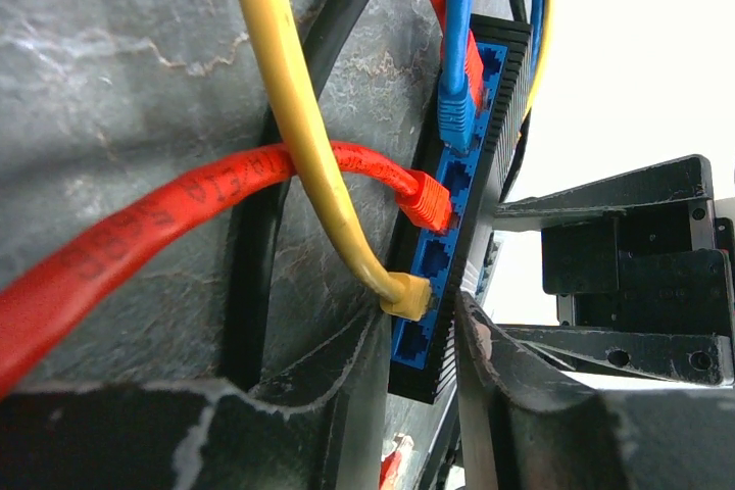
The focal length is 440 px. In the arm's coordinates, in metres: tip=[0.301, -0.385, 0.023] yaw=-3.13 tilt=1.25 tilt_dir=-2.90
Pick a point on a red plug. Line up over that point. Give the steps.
Red plug: at (426, 206)
Where the gripper would land: (419, 301)
Gap right in the picture ≈ 0.007 m
Gap up in the picture ≈ 0.034 m
Picture right, in the arm's axes = (cos(yaw), sin(yaw)) = (cos(-3.13), sin(-3.13)) = (-1.000, -0.012)
Picture up, in the arm's axes = (-sin(yaw), cos(yaw)) = (0.012, -1.000)
Move = gap right × picture right + gap up × picture up = 0.007 × (-1.000, -0.012) + 0.034 × (0.012, -1.000) = (-0.007, -0.034) m
Goal = tip + move = (0.301, -0.385) + (-0.007, -0.034) = (0.294, -0.419) m
Length of the move = √((-0.007)² + (-0.034)²) = 0.035 m
Lined up to begin with (within 0.02 m)? 0.035 ≥ 0.02, so no
